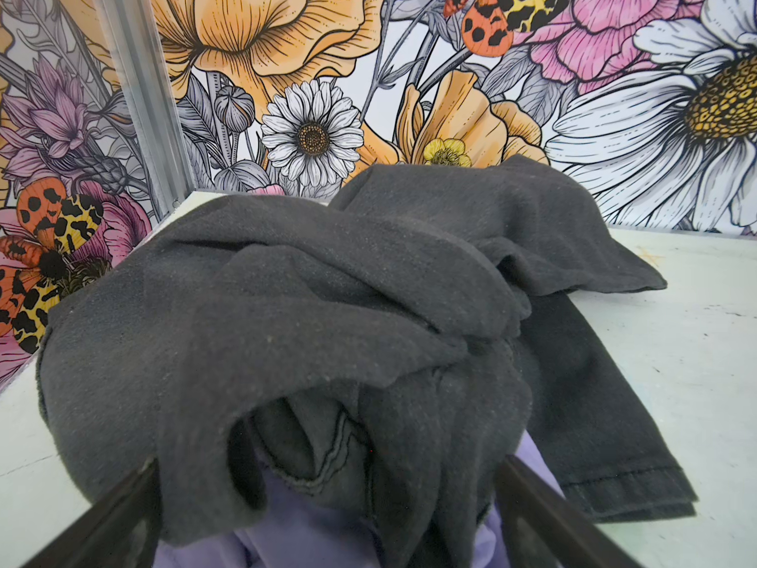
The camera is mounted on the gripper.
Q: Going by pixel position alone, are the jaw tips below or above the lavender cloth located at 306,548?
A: above
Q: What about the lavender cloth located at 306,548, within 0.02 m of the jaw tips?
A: no
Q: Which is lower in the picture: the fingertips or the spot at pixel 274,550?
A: the spot at pixel 274,550
